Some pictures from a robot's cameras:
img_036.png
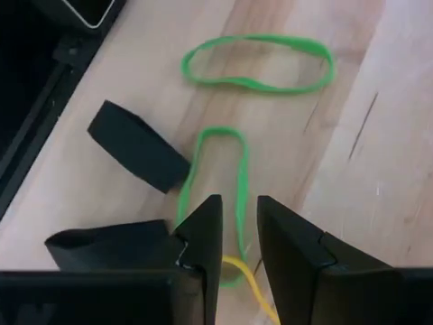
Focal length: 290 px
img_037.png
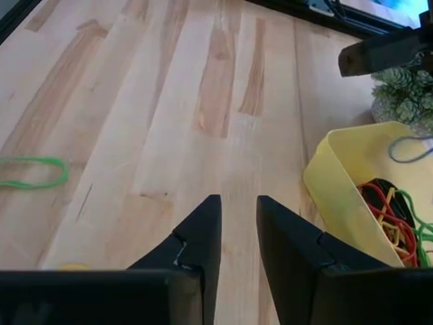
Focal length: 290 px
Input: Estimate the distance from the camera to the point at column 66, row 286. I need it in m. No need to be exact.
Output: about 0.03 m
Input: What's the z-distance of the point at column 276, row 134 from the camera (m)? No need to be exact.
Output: about 0.37 m
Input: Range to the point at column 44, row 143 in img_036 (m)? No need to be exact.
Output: about 0.17 m
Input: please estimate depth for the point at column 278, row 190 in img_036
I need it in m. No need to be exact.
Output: about 0.14 m
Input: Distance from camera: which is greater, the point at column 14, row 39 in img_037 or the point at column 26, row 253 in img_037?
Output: the point at column 14, row 39 in img_037
